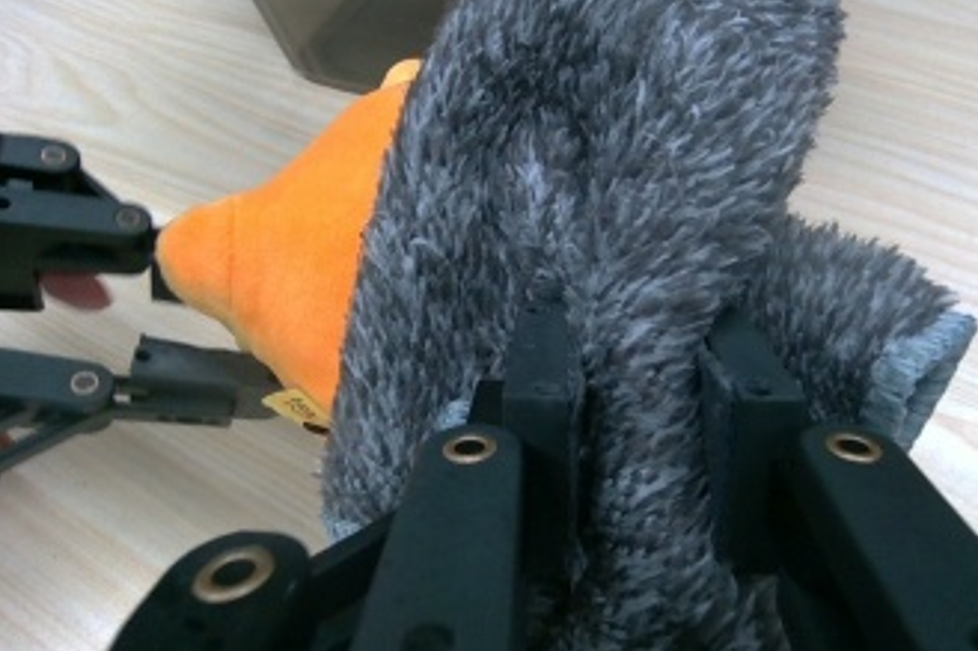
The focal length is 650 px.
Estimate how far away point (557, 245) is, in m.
0.093
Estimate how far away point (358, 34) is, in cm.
27.0
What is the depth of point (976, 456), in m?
0.201
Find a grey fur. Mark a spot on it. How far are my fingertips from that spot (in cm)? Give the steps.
Where the fingertips would meet: at (620, 353), depth ≈ 11.2 cm
Grey fur: at (640, 170), depth ≈ 8.8 cm
Ahead = object depth - fingertip depth = 8.8 - 11.2 = -2.4 cm
Right of the fingertips ≈ 0.1 cm
Down from the fingertips ≈ -2.6 cm
Total distance = √(ahead² + right² + down²) = √((-2.4)² + 0.1² + (-2.6)²) = 3.5 cm
